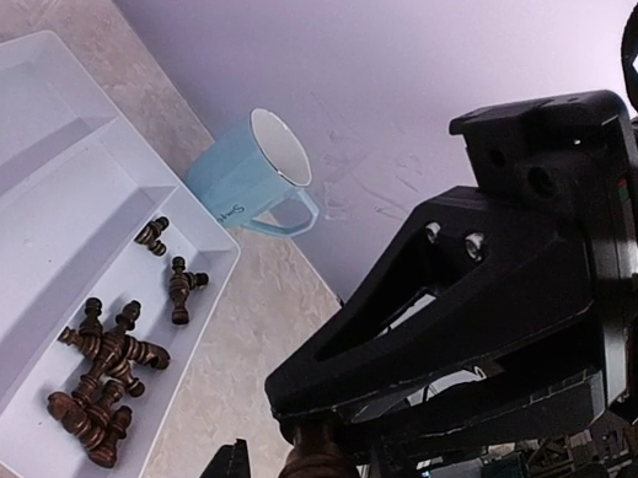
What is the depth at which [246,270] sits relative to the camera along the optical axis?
0.44 metres

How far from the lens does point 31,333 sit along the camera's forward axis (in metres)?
0.21

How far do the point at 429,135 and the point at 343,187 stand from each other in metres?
0.14

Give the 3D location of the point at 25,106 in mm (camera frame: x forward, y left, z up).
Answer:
(279, 233, 107)

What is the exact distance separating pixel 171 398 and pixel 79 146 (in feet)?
0.67

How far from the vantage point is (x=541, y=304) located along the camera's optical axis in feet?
0.27

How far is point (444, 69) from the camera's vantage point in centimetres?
49.4

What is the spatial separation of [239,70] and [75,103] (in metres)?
0.26

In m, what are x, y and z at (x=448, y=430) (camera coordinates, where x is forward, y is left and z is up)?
(0.090, -0.030, -0.044)

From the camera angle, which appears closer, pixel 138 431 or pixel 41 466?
pixel 41 466

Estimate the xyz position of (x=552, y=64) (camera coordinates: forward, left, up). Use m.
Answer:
(0.461, -0.294, 0.219)

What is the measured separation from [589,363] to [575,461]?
12.711 ft

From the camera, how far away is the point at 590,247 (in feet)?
0.26

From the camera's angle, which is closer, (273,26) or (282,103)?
(273,26)

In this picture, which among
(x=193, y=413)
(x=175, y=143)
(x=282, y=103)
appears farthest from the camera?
(x=282, y=103)

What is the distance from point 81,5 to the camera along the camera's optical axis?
0.39m

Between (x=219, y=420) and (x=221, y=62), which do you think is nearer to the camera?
(x=219, y=420)

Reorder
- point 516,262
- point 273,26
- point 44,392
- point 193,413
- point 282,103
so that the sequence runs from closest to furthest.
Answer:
1. point 516,262
2. point 44,392
3. point 193,413
4. point 273,26
5. point 282,103

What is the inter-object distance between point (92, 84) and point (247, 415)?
0.31 meters

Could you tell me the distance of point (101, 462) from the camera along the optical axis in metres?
0.21

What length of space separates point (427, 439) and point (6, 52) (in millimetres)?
366

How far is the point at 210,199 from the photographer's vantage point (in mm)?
372

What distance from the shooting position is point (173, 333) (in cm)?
31.2
